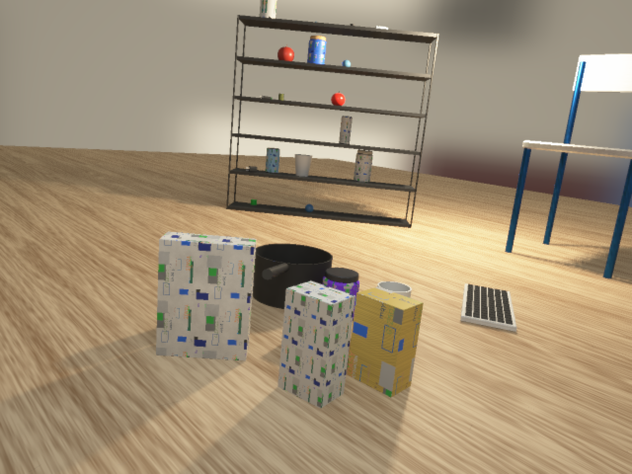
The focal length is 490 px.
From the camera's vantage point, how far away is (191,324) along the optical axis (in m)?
0.879

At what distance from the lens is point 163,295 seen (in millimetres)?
864

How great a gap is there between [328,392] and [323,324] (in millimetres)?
119

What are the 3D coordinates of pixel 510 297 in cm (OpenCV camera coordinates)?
(55.1, 17.3, 138.8)

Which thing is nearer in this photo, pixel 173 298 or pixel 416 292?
pixel 173 298

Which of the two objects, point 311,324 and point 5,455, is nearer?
point 5,455

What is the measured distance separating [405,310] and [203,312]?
35.6 cm

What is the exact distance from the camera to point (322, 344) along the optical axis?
2.471 ft

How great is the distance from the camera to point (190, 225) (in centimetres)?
195.7

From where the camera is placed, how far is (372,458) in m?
0.666

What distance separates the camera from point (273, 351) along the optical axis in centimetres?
95.1

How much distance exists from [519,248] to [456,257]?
0.456m

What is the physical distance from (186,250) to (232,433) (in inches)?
12.50

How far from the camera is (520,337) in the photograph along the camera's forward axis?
1.144 meters

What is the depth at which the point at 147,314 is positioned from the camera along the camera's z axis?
1.064 meters

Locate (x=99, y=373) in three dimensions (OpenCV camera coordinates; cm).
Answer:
(-35.9, 22.7, 81.0)
